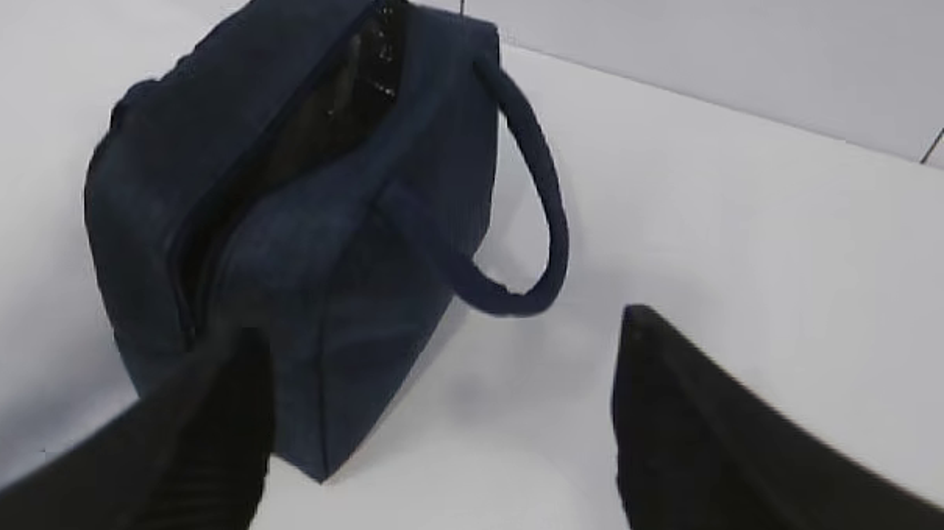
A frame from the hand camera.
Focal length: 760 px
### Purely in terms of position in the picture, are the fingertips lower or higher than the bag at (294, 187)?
In the picture, the fingertips appear lower than the bag at (294, 187).

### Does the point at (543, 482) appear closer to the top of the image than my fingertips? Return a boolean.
False.

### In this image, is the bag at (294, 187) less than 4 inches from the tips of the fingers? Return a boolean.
False

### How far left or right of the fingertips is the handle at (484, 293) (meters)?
Maybe 0.022 meters to the right.

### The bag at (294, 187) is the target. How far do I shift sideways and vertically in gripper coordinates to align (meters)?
Shift 0.057 meters to the left and 0.054 meters down.

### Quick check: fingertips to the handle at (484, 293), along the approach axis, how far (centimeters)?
17.8 centimeters or so.

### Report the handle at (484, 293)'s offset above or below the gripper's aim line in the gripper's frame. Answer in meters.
Move 0.097 meters down.

